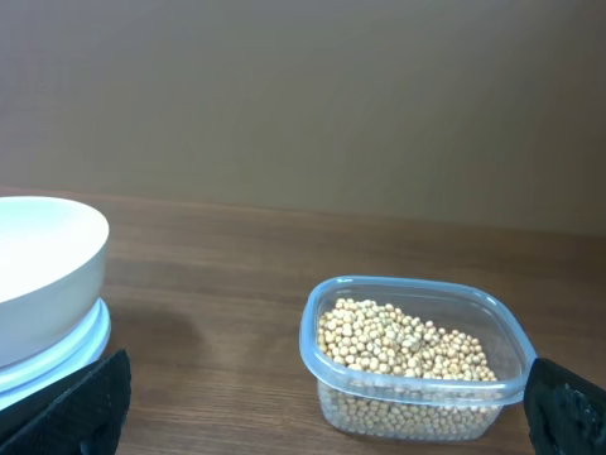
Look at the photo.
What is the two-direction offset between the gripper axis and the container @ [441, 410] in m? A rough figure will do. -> right 0.07 m, down 0.14 m
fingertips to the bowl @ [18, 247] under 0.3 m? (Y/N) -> N
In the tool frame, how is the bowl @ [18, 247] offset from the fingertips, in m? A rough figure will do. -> left 0.27 m, down 0.09 m, forward 0.24 m
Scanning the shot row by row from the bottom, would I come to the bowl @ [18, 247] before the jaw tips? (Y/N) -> N
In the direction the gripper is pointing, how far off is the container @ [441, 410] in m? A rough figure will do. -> ~0.12 m
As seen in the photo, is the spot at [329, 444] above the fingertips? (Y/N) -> N
